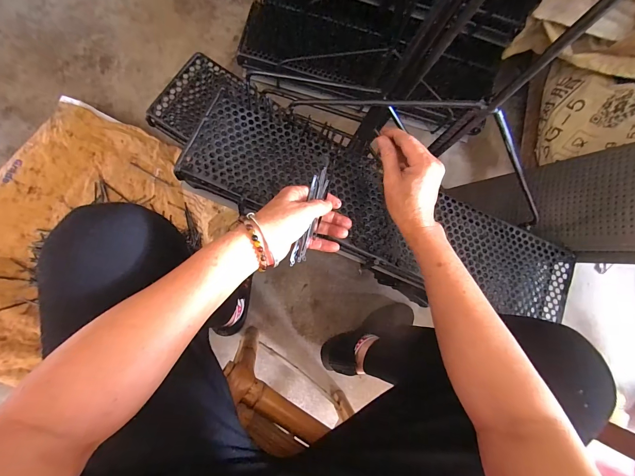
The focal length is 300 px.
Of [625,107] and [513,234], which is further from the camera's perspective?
[625,107]

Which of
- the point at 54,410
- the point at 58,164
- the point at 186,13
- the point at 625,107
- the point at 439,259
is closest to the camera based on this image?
the point at 54,410

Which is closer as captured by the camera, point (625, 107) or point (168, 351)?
point (168, 351)

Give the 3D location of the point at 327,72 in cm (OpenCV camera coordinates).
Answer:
(2.3, -39.1, 71.7)

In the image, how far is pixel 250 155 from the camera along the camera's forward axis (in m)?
0.42

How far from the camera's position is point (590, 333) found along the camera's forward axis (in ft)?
2.74

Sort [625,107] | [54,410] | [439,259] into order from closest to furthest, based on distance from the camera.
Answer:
[54,410] < [439,259] < [625,107]

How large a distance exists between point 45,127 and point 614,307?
155.4 centimetres

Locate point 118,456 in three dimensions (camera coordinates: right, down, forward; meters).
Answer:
(-0.202, 0.223, 0.308)

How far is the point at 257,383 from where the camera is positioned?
0.47 meters

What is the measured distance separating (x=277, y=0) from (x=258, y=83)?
0.577 ft

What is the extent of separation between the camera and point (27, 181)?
0.67 m

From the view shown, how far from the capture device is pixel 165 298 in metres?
0.26

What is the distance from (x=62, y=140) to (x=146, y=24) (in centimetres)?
34.6

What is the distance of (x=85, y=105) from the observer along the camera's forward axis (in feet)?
2.30

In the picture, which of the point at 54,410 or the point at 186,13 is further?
the point at 186,13

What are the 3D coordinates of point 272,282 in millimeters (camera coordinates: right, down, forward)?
(-111, 110, 745)

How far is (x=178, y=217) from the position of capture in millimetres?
723

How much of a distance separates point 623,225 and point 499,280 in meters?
0.18

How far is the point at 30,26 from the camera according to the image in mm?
735

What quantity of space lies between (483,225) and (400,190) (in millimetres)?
200

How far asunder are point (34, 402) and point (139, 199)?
0.59 m

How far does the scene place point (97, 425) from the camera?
9.05 inches
